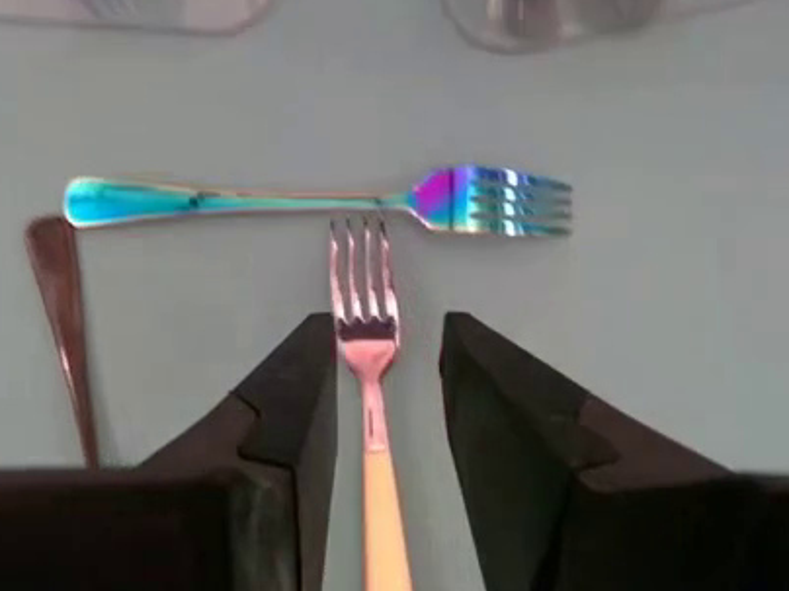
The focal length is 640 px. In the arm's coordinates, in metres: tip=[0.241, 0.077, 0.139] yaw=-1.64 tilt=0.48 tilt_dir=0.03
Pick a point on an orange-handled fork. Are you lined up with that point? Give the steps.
Orange-handled fork: pixel (368, 316)
Going straight down, the gripper lands at: (371, 333)
Offset right in the image ≈ -0.001 m
Offset up in the image ≈ 0.007 m
Image right, in the arm's axes = (cos(yaw), sin(yaw)) = (cos(-1.64), sin(-1.64)) = (-0.069, -0.998)
Image up, in the arm's axes = (-sin(yaw), cos(yaw)) = (0.998, -0.069)
Move = offset right × image right + offset up × image up = -0.001 × (-0.069, -0.998) + 0.007 × (0.998, -0.069) = (0.007, 0.001) m
Target = tip + move = (0.241, 0.077) + (0.007, 0.001) = (0.248, 0.078) m
Distance to move = √(0.007² + 0.001²) = 0.007 m
Lined up (within 0.02 m)? 0.007 < 0.02, so yes
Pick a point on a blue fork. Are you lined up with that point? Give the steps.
Blue fork: pixel (311, 199)
Going straight down, the gripper lands at: (371, 333)
Offset right in the image ≈ -0.024 m
Offset up in the image ≈ 0.053 m
Image right, in the arm's axes = (cos(yaw), sin(yaw)) = (cos(-1.64), sin(-1.64)) = (-0.069, -0.998)
Image up, in the arm's axes = (-sin(yaw), cos(yaw)) = (0.998, -0.069)
Move = offset right × image right + offset up × image up = -0.024 × (-0.069, -0.998) + 0.053 × (0.998, -0.069) = (0.055, 0.020) m
Target = tip + move = (0.241, 0.077) + (0.055, 0.020) = (0.296, 0.097) m
Distance to move = √(0.055² + 0.020²) = 0.059 m
Lined up (within 0.02 m)? 0.059 ≥ 0.02, so no
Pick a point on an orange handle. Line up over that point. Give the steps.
Orange handle: pixel (383, 529)
Going straight down, the gripper lands at: (371, 333)
Offset right in the image ≈ 0.004 m
Offset up in the image ≈ -0.074 m
Image right, in the arm's axes = (cos(yaw), sin(yaw)) = (cos(-1.64), sin(-1.64)) = (-0.069, -0.998)
Image up, in the arm's axes = (-sin(yaw), cos(yaw)) = (0.998, -0.069)
Move = offset right × image right + offset up × image up = 0.004 × (-0.069, -0.998) + (-0.074) × (0.998, -0.069) = (-0.074, 0.001) m
Target = tip + move = (0.241, 0.077) + (-0.074, 0.001) = (0.167, 0.078) m
Distance to move = √((-0.074)² + 0.001²) = 0.074 m
Already lined up (within 0.02 m)? 0.074 ≥ 0.02, so no
